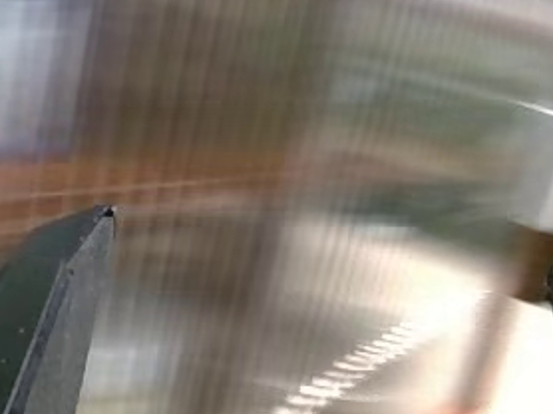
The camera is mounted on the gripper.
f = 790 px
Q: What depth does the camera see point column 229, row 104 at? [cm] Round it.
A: Roughly 18 centimeters from the viewpoint.
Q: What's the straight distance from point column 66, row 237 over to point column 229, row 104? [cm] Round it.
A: I get 10 centimeters.
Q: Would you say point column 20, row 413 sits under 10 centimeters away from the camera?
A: Yes.
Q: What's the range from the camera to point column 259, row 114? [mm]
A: The camera is 193 millimeters from point column 259, row 114.
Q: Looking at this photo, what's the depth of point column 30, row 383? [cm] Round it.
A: It's about 7 centimeters away.
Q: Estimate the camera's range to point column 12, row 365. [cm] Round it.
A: Its depth is about 7 centimeters.
